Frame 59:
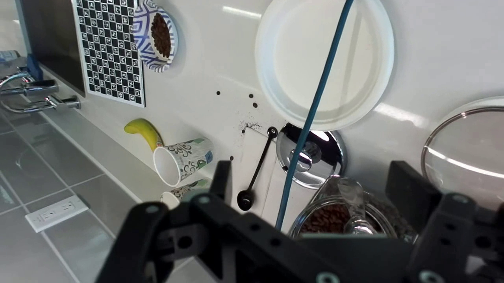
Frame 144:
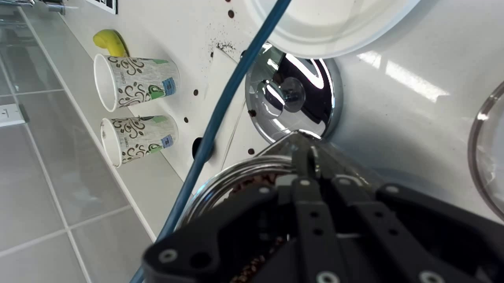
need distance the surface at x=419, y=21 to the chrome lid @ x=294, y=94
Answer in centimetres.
12.7 centimeters
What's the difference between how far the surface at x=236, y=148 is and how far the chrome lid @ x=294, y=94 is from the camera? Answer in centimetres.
11.7 centimeters
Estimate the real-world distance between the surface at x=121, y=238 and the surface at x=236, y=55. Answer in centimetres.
34.7 centimeters
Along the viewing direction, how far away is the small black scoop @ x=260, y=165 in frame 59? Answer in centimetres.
57.6 centimeters
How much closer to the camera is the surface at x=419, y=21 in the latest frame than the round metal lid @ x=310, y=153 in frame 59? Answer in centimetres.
26.1 centimeters
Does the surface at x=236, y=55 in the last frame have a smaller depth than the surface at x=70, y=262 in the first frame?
yes
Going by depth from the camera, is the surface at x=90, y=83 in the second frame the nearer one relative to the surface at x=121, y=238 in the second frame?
no
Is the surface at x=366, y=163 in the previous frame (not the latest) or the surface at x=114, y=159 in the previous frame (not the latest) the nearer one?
the surface at x=366, y=163 in the previous frame (not the latest)
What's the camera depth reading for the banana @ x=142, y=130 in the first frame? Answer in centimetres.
79.2 centimeters
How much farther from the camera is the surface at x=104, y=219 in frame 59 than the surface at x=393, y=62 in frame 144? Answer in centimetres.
46.7 centimeters
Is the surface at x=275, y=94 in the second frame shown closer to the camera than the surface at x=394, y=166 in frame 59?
no
